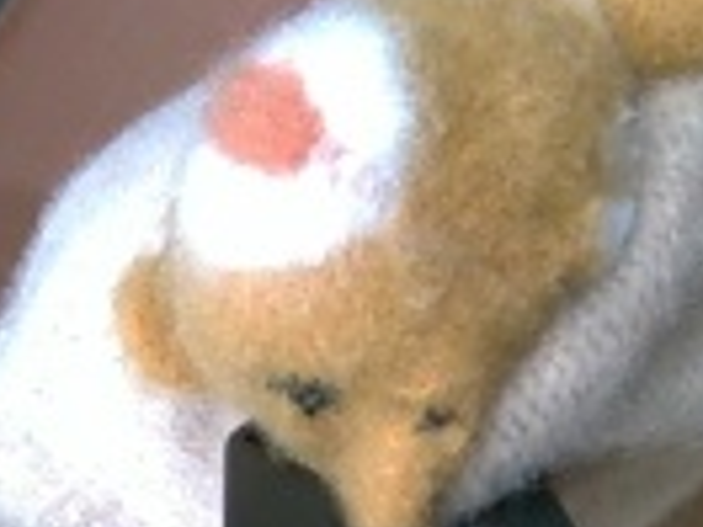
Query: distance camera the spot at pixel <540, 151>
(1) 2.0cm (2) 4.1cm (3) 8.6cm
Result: (3)
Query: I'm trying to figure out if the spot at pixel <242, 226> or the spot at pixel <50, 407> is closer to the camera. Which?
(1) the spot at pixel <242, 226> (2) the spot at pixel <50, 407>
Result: (1)
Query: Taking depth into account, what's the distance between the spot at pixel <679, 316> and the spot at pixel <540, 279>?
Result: 1.2cm.
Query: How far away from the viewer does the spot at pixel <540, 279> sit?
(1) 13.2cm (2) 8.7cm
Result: (2)
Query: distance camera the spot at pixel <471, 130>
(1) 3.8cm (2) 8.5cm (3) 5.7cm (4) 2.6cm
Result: (2)
